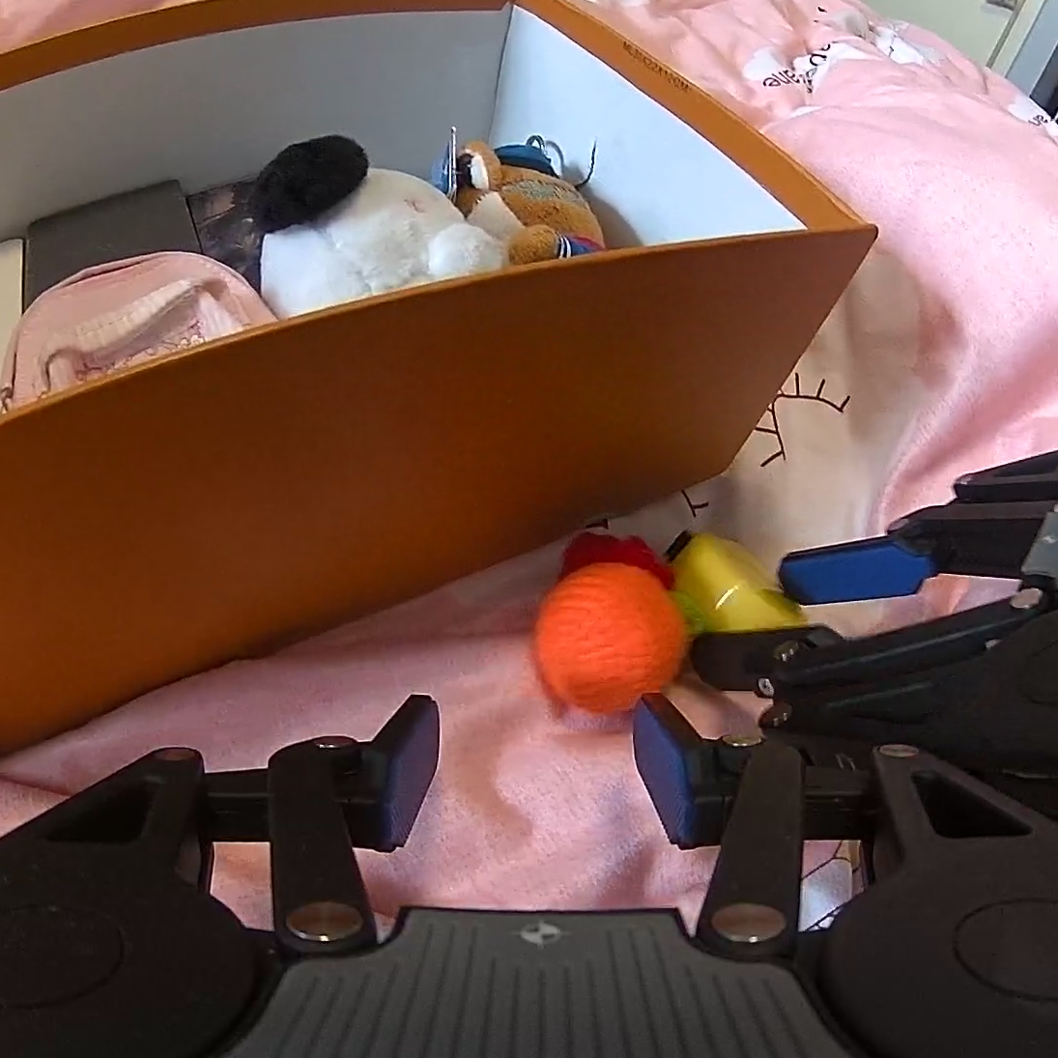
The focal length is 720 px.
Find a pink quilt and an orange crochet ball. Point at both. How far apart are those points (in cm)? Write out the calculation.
Pink quilt: pixel (1016, 314), depth ≈ 23.2 cm
Orange crochet ball: pixel (609, 628), depth ≈ 19.5 cm
Offset across the image ≈ 20.6 cm
Depth offset = 23.2 − 19.5 = 3.7 cm
Straight-line distance = √(offset across the image² + depth offset²) = √(20.6² + 3.7²) = 20.9 cm
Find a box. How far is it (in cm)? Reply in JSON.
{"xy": [168, 519], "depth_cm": 12.8}
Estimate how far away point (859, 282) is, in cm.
27.9
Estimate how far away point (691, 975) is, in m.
0.054
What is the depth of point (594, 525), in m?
0.248
